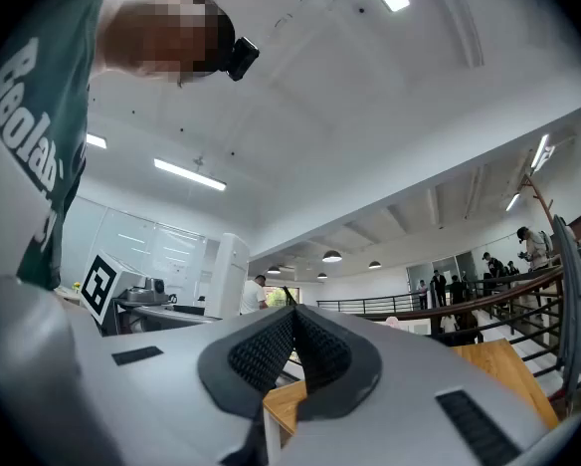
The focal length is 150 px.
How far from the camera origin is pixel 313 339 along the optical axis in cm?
8.2

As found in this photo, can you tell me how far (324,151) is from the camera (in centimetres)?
239.5

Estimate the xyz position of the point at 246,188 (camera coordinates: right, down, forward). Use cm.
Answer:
(-106.2, -105.4, 343.4)

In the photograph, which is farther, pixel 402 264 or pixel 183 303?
pixel 402 264

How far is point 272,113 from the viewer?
1.986 m

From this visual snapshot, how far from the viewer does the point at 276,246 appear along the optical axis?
2.904 m

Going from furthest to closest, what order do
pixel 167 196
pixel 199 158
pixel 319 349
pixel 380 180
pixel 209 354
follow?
pixel 167 196 > pixel 199 158 > pixel 380 180 > pixel 319 349 > pixel 209 354

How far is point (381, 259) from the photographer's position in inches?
197.81

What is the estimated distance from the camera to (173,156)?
2510 mm

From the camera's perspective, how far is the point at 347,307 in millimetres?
5282

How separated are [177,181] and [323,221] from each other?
123.88 inches

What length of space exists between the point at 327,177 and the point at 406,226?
390.7cm

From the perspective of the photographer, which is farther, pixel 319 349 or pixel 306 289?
pixel 306 289

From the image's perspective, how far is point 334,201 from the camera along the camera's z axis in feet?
6.490

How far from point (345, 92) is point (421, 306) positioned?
225.37 inches

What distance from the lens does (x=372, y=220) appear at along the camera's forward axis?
401.2 cm

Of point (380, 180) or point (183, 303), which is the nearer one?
point (380, 180)

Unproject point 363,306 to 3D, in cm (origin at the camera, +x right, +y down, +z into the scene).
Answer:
(262.9, 267.6, 482.5)

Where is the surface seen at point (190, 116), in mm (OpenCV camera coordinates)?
(-1727, -1957, 1898)

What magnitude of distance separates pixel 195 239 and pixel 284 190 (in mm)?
2225

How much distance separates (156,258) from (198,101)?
2925mm

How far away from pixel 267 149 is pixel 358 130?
5.376 feet

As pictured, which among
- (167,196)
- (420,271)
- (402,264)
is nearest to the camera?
(167,196)
